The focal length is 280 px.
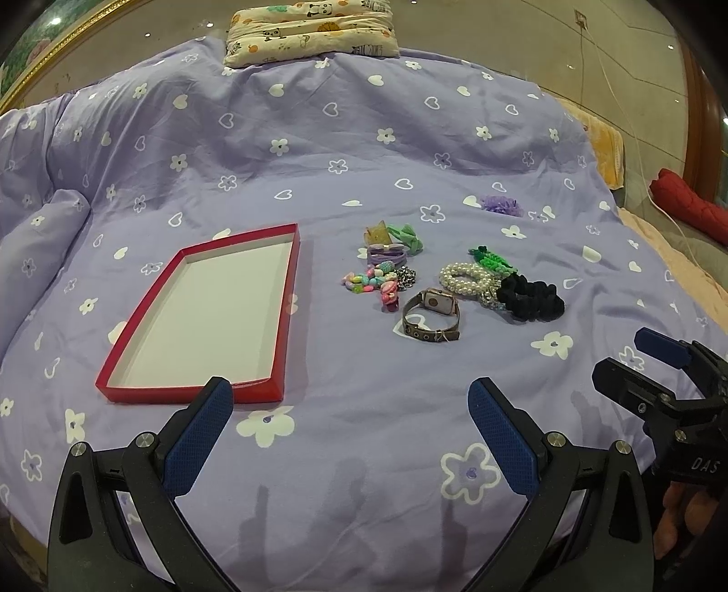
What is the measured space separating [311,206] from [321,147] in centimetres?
19.7

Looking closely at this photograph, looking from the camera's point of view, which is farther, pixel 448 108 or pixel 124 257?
pixel 448 108

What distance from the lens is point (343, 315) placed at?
0.935 ft

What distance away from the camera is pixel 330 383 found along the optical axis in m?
0.214

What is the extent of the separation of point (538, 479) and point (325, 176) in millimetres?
604

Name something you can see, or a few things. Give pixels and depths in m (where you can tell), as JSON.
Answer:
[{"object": "black scrunchie", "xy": [532, 298], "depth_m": 0.252}, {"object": "pearl bracelet", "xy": [463, 275]}, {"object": "purple fabric flower", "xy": [503, 205], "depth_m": 0.435}, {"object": "watch", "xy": [430, 313], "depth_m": 0.277}, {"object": "purple tie", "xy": [387, 253]}, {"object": "shallow red tray", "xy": [291, 254], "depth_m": 0.334}]

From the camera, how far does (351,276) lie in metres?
0.329

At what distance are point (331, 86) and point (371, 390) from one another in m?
0.662

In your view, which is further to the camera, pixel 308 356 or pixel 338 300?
pixel 338 300

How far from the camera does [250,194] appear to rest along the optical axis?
524 mm

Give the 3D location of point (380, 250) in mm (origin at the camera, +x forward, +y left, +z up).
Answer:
(354, -37, 63)

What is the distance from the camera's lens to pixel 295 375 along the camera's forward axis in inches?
8.85

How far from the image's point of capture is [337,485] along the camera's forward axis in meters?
0.142

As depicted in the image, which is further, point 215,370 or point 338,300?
point 338,300

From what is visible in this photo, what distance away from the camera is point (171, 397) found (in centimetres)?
19.0

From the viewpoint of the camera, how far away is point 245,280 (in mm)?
352

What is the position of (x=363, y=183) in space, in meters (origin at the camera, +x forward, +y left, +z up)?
(0.540, -0.024, 0.237)

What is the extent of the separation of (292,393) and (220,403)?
121mm
